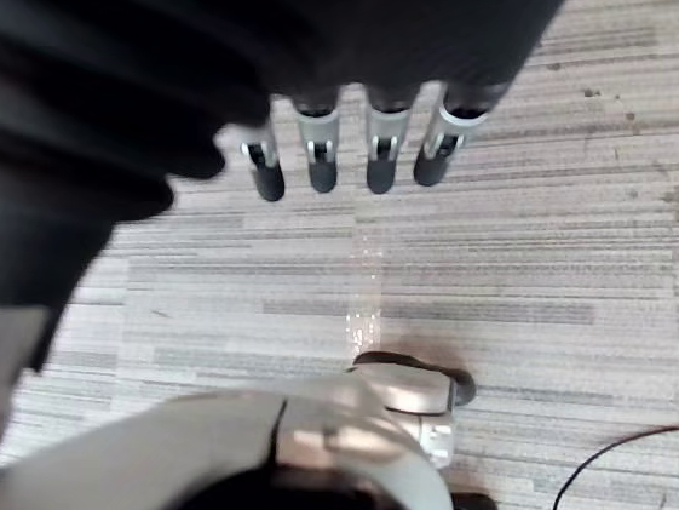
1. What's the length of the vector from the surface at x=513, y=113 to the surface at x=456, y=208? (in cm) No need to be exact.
Around 16 centimeters
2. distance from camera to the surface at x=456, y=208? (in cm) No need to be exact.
Around 57 centimeters
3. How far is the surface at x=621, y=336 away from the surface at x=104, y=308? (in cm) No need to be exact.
Around 90 centimeters
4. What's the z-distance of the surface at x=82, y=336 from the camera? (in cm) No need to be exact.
Around 72 centimeters
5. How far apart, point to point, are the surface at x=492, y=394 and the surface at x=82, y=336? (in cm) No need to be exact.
Around 78 centimeters
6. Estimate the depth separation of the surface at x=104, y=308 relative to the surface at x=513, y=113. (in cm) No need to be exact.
Around 15 centimeters
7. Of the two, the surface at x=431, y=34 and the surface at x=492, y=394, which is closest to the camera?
The surface at x=431, y=34
